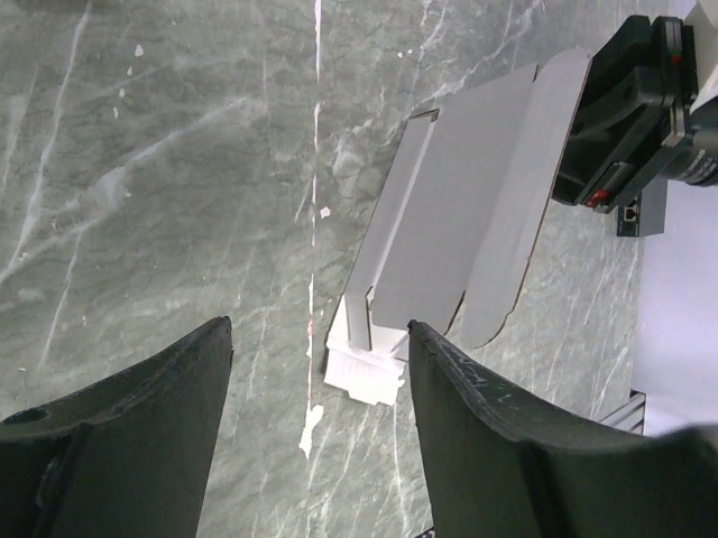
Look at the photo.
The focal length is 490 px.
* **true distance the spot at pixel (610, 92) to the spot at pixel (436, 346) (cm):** 21.7
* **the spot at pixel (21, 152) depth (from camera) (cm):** 18.2
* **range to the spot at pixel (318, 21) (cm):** 27.3
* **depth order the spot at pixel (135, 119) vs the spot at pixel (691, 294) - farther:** spot at pixel (691, 294)
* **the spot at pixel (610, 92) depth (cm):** 26.2
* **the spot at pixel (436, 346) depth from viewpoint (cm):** 11.8
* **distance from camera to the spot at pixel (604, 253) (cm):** 59.9
